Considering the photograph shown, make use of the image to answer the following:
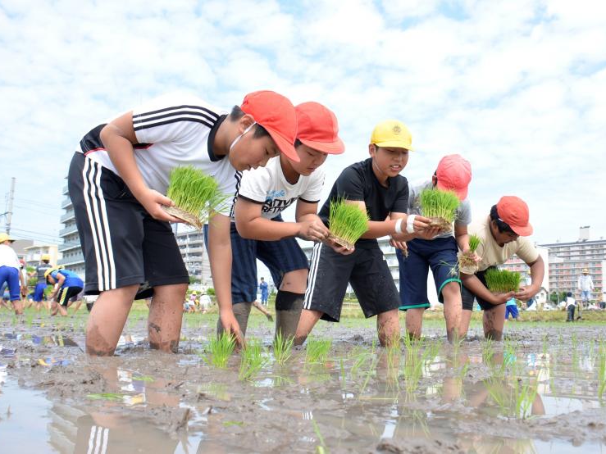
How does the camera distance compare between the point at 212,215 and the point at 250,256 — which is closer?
the point at 212,215

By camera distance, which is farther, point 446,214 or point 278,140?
point 446,214

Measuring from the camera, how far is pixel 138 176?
2.84 m

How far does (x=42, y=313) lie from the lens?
499 inches

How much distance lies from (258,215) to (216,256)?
38 cm

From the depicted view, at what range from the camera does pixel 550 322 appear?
15.0 m

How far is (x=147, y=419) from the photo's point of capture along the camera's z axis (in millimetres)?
1465

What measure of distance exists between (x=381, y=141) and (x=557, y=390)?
227 centimetres

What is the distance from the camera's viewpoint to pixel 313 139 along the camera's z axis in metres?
3.30

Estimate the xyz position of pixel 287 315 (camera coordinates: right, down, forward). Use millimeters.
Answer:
(-116, 660, 3987)

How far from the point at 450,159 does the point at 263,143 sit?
8.19ft

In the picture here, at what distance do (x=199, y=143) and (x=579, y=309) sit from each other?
2099cm

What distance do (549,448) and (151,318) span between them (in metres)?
2.63

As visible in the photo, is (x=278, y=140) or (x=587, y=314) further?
(x=587, y=314)

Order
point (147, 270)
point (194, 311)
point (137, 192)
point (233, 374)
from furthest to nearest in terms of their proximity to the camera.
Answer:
point (194, 311) > point (147, 270) > point (137, 192) > point (233, 374)

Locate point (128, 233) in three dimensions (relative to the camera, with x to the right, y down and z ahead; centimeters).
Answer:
(-98, 4, 300)

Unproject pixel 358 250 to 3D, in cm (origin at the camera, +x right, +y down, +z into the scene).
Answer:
(45, 19, 429)

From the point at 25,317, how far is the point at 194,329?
166 inches

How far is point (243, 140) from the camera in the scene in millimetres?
2760

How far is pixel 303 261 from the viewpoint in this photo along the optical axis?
4.07 metres

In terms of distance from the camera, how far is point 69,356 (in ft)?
9.92

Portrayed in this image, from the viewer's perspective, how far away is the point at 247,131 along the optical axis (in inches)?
109

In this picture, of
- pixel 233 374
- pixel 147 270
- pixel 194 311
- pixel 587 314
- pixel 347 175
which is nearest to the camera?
pixel 233 374
